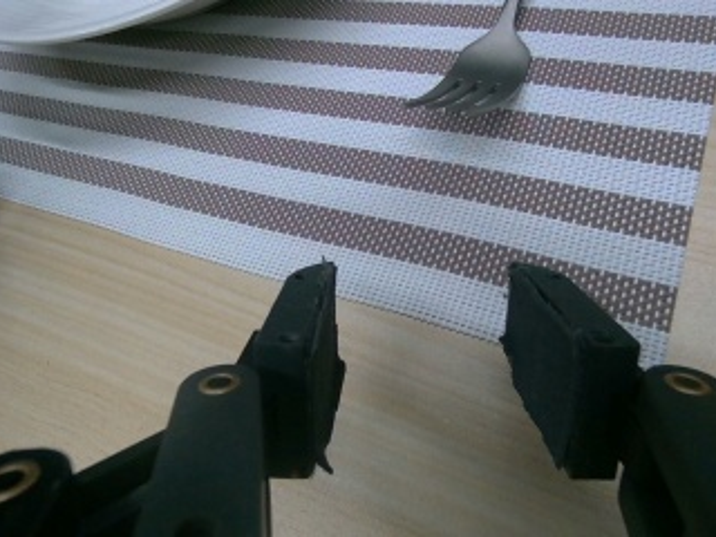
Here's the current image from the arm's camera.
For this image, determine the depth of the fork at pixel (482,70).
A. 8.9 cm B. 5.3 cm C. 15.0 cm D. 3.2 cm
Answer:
C.
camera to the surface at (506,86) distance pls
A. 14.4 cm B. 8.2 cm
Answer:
A.
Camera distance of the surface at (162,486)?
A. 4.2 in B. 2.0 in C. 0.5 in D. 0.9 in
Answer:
B.
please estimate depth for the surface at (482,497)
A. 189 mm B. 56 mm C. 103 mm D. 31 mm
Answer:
C.
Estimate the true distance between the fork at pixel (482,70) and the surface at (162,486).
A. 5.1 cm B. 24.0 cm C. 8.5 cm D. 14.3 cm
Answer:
D.
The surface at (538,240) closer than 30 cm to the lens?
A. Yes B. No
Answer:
A.
